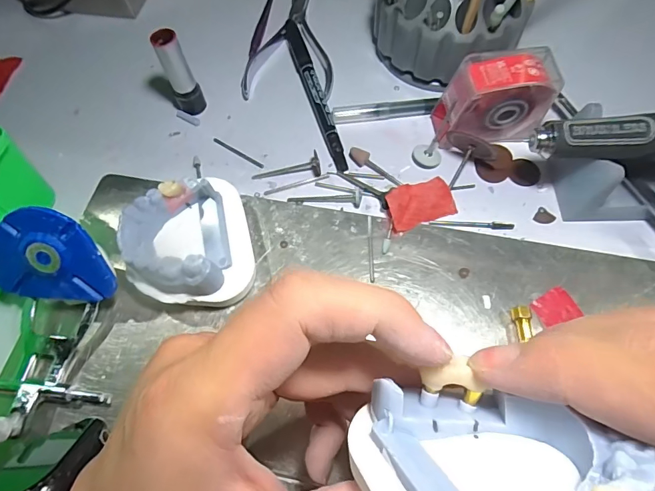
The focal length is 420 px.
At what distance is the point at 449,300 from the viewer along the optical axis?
0.781ft

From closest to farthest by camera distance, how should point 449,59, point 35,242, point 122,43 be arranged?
point 35,242, point 449,59, point 122,43

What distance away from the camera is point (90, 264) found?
222 mm

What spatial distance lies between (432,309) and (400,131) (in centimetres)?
12.8

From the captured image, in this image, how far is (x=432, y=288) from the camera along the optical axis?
241 millimetres

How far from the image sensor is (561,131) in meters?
0.223

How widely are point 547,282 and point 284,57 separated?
0.245 metres

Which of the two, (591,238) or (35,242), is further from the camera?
(591,238)

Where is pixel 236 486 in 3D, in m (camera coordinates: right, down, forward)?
(-0.025, 0.067, 0.116)

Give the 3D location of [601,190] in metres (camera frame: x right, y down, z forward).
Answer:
(0.151, -0.030, 0.231)

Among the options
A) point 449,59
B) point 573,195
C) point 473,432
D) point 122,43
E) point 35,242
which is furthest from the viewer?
point 122,43

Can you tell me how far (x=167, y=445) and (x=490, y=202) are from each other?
227mm

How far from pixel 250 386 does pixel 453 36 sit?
0.820 feet

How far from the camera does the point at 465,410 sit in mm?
126

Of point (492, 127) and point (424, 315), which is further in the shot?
point (492, 127)

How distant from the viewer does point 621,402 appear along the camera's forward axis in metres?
0.094

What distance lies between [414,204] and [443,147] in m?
0.055

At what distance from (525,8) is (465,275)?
17.8 cm

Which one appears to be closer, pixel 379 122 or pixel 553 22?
pixel 379 122

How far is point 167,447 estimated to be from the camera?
0.106 metres

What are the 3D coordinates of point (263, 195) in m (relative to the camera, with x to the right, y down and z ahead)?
(-0.042, -0.032, 0.273)

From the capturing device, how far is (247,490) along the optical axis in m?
0.118

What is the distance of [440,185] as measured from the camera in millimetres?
260
